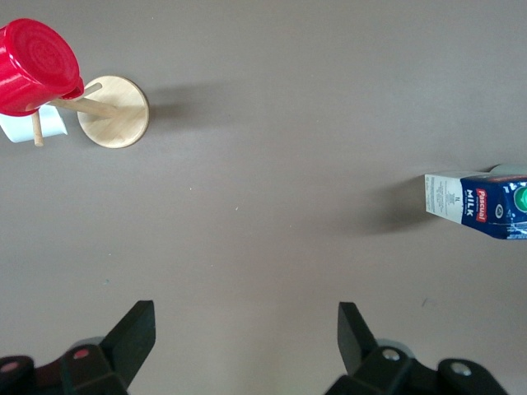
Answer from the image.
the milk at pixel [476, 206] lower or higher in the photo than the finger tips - higher
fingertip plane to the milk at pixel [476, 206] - 29 centimetres
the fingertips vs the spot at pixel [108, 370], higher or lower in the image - higher
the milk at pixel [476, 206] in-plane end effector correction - right 31 centimetres and up 3 centimetres
